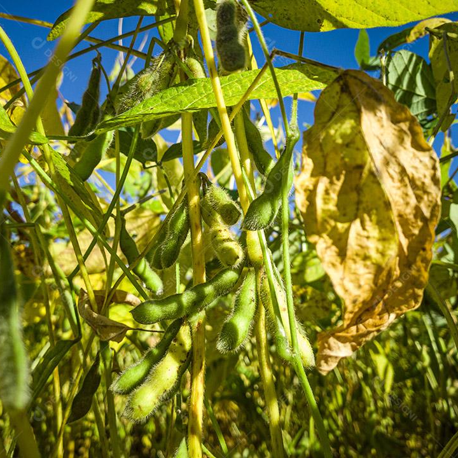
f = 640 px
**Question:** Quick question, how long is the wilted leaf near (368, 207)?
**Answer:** 9.9 cm.

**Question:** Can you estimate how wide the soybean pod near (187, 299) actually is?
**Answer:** 0.9 cm.

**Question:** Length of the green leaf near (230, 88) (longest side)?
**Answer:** 10.6 cm.

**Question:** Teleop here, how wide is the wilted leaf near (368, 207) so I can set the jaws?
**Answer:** 5.2 cm.

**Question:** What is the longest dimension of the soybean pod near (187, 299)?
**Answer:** 4.5 cm.

